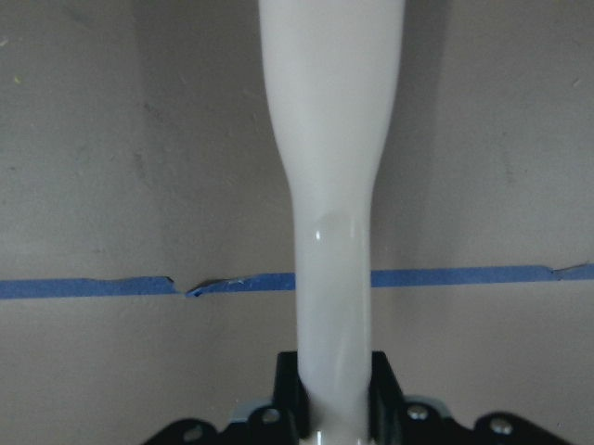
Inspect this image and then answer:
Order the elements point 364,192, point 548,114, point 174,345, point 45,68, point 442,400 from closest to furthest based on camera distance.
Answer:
point 364,192, point 45,68, point 548,114, point 174,345, point 442,400

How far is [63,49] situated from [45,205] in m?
0.064

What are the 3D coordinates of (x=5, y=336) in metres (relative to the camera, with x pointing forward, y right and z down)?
(0.205, -0.140, 0.054)

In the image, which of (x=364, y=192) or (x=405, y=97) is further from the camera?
(x=405, y=97)

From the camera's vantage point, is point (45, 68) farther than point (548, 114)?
No

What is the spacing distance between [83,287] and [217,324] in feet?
0.212

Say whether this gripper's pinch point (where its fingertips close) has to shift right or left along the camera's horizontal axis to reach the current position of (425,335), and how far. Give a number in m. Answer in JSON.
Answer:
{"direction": "right", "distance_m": 0.056}

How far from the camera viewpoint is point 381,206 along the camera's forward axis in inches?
7.69

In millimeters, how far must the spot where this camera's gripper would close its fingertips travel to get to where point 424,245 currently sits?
82

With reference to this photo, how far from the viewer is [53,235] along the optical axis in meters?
0.186

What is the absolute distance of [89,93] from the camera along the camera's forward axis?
163 millimetres

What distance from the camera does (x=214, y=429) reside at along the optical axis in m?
0.112

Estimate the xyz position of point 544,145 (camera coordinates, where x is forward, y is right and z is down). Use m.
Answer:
(0.191, 0.109, -0.035)

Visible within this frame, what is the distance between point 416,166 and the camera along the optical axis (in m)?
0.189

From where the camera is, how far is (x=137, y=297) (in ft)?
0.667

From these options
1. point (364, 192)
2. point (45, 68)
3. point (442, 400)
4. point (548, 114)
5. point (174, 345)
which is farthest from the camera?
point (442, 400)

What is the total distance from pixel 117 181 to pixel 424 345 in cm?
17.5

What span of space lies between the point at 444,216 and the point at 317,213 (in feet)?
0.303

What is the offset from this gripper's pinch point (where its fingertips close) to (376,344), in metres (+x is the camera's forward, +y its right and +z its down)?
(0.069, 0.029, 0.006)

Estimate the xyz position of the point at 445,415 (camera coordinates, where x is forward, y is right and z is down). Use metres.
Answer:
(0.112, 0.039, 0.050)

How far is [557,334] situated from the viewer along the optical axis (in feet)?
0.789

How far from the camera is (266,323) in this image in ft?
0.713

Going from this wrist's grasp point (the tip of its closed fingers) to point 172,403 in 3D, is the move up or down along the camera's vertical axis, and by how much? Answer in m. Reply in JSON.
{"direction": "down", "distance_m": 0.040}

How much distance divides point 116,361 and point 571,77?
24.7cm

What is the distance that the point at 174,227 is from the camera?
0.624ft

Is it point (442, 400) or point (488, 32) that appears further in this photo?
point (442, 400)

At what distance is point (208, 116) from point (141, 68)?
3.0 centimetres
